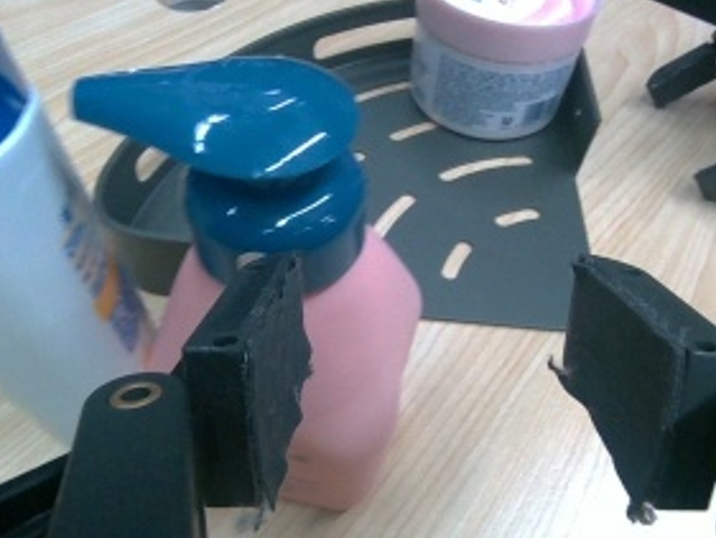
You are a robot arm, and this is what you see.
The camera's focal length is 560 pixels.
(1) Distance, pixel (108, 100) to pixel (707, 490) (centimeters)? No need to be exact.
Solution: 11 cm.
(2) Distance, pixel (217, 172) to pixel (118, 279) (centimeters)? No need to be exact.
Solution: 4 cm.
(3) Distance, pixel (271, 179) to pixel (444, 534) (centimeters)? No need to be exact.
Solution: 15 cm.
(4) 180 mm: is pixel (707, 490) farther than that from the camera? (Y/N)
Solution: N.
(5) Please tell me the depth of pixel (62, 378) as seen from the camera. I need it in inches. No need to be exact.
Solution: 5 in.
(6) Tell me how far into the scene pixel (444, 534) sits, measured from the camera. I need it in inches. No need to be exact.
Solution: 8 in.
